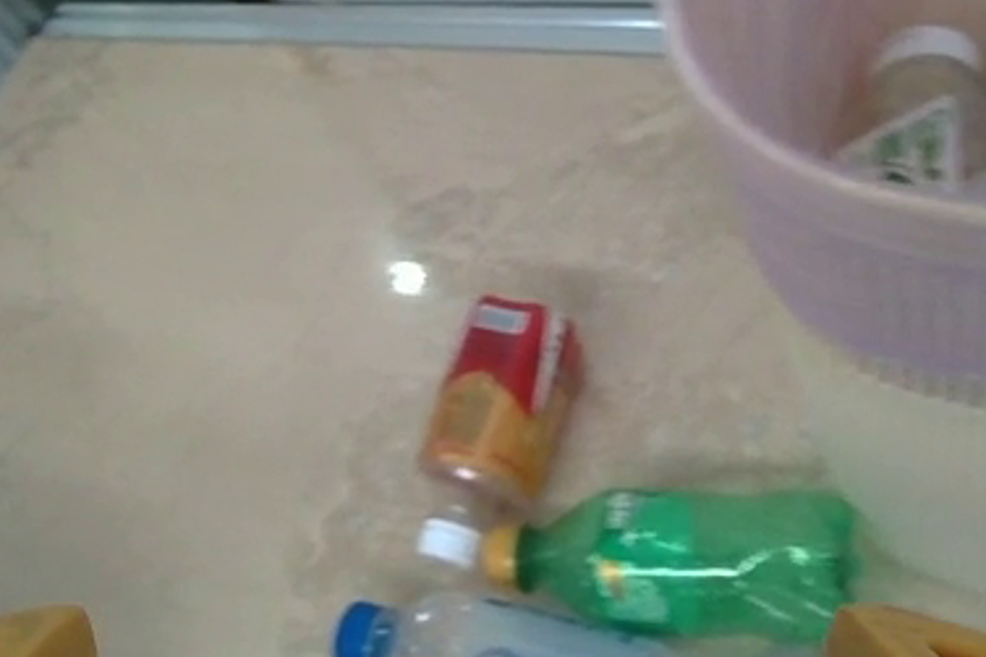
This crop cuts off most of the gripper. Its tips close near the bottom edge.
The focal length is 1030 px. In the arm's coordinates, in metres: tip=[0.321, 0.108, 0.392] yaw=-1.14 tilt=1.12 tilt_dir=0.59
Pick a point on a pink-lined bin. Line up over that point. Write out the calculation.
Pink-lined bin: at (984, 315)
Going straight down, the gripper lands: below the image
Gap right in the image ≈ 0.079 m
Gap up in the image ≈ 0.095 m
Image right, in the arm's axes = (cos(yaw), sin(yaw)) = (cos(-1.14), sin(-1.14)) = (0.418, -0.909)
Image up, in the arm's axes = (-sin(yaw), cos(yaw)) = (0.909, 0.418)
Move = gap right × image right + gap up × image up = 0.079 × (0.418, -0.909) + 0.095 × (0.909, 0.418) = (0.119, -0.032) m
Goal = tip + move = (0.321, 0.108) + (0.119, -0.032) = (0.440, 0.076) m
Distance to move = √(0.119² + (-0.032)²) = 0.123 m
Lined up before moving (within 0.02 m)? 0.123 ≥ 0.02, so no
